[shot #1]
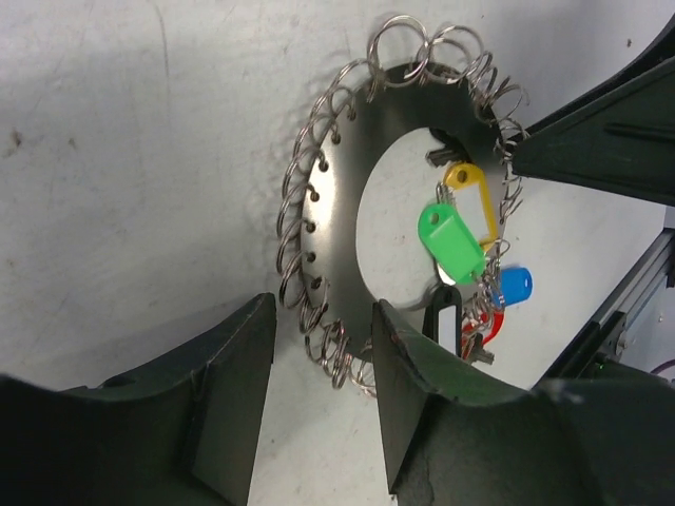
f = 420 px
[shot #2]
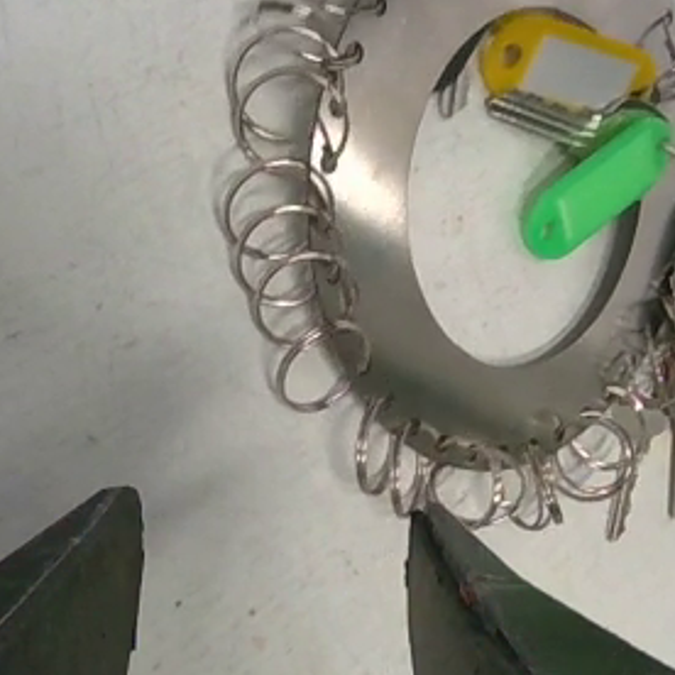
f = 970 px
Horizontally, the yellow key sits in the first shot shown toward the right.
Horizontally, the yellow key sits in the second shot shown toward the right.
